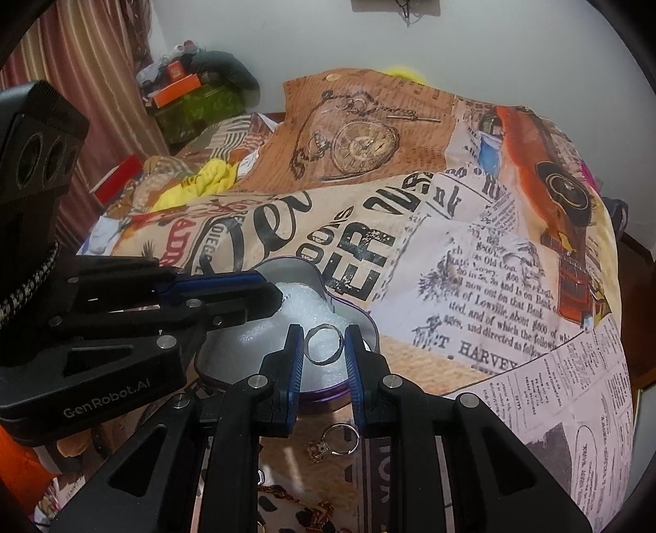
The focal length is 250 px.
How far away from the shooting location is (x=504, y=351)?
131 mm

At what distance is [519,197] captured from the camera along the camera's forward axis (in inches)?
11.86

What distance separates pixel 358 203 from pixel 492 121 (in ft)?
1.678

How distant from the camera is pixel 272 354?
94 mm

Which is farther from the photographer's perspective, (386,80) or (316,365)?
(386,80)

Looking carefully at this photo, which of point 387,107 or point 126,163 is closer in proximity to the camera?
point 387,107

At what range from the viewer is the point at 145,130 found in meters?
1.201

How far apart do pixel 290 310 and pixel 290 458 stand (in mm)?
91

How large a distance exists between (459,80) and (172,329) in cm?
135.7

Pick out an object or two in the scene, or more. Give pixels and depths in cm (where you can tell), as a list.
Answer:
- gold chain [282, 493]
- tin [287, 266]: 17.1 cm
- plain silver ring [324, 345]
- stone [334, 441]: 11.9 cm

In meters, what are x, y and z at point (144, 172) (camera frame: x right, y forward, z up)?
(-0.671, 0.750, 0.376)

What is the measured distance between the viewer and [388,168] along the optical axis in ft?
1.177

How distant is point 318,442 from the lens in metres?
0.119

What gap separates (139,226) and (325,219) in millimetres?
262

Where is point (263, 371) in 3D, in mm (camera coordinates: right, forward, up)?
(-20, 85, -36)

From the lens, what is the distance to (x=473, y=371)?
5.04 inches

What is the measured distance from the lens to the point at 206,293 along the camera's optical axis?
0.365 feet

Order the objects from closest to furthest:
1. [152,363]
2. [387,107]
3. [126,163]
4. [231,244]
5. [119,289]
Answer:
1. [152,363]
2. [119,289]
3. [231,244]
4. [387,107]
5. [126,163]
